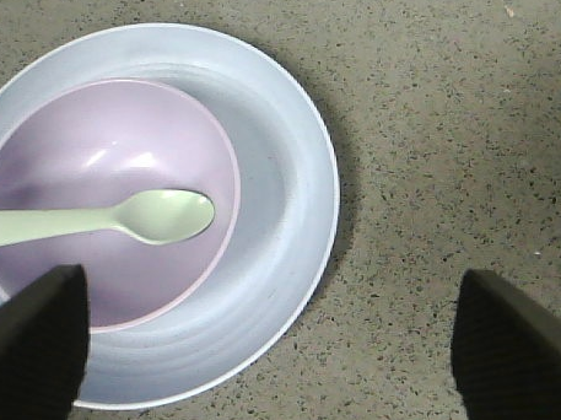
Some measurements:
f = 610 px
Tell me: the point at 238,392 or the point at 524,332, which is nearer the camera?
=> The point at 524,332
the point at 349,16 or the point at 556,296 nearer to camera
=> The point at 556,296
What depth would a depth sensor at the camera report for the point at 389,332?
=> Around 0.330 meters
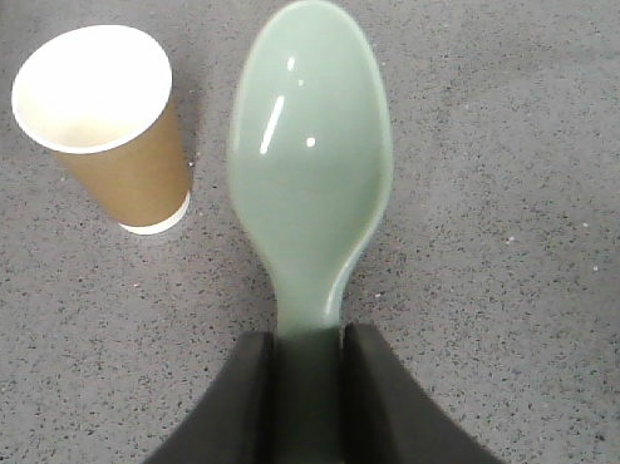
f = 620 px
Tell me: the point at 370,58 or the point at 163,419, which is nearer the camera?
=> The point at 370,58
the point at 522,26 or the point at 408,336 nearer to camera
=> The point at 408,336
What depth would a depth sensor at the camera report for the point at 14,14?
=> Around 0.558 meters
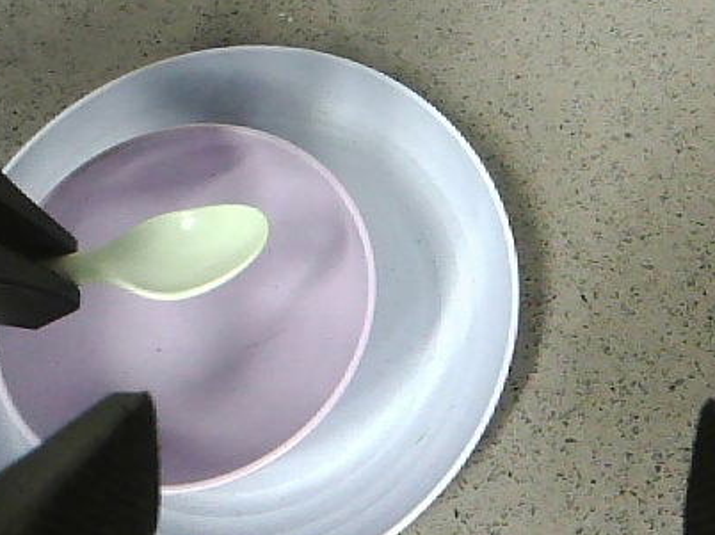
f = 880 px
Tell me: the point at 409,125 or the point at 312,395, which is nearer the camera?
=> The point at 312,395
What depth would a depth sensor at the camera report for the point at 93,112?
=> Around 0.380 meters
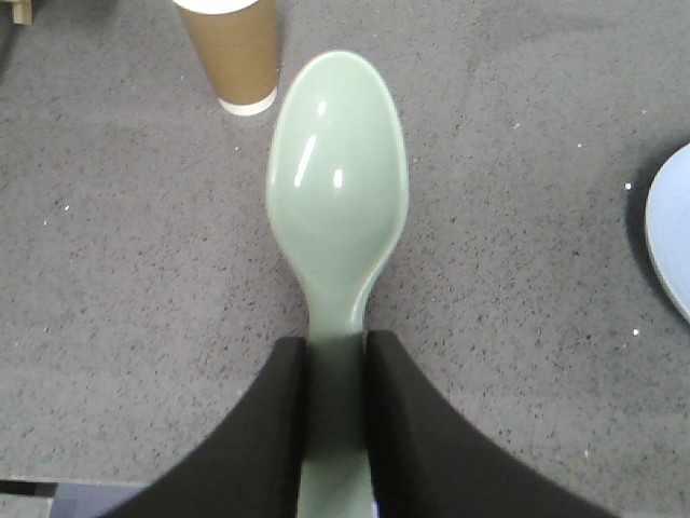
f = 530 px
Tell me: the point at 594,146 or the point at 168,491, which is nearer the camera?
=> The point at 168,491
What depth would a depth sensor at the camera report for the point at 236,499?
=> Around 0.061 meters
